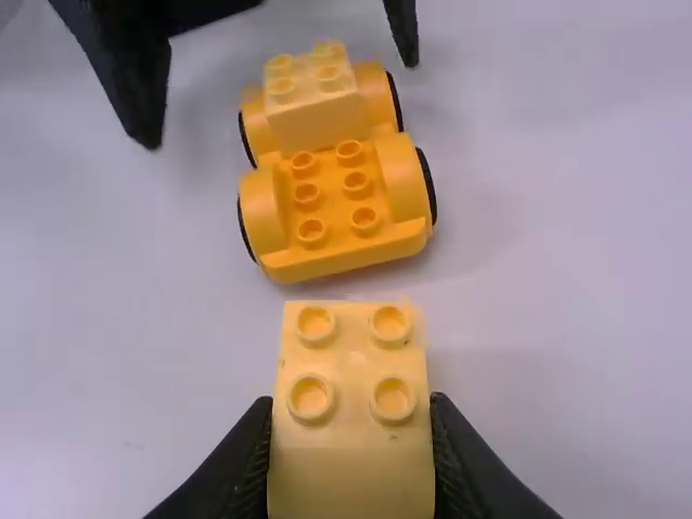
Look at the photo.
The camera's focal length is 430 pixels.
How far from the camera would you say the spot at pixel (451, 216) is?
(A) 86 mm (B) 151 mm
B

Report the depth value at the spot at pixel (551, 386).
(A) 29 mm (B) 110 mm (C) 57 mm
B

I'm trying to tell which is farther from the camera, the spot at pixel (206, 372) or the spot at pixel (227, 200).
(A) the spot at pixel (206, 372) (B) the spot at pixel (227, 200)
B

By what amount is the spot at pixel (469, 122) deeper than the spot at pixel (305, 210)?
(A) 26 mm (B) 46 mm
B

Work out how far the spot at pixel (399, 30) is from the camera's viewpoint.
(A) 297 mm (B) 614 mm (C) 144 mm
C

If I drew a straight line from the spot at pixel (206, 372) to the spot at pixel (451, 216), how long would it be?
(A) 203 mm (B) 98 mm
B

